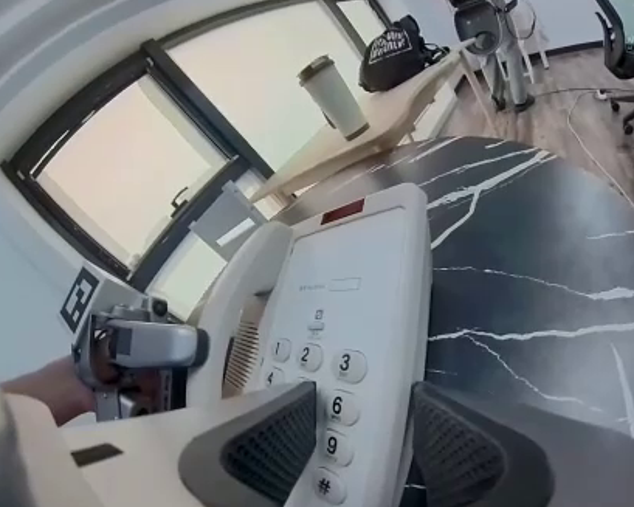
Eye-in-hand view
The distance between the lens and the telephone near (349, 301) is 112mm.
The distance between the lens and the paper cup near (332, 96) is 463mm.
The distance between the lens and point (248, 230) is 732mm.
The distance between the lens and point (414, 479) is 77mm.
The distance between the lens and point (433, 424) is 65mm.
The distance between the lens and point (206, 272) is 1227mm.
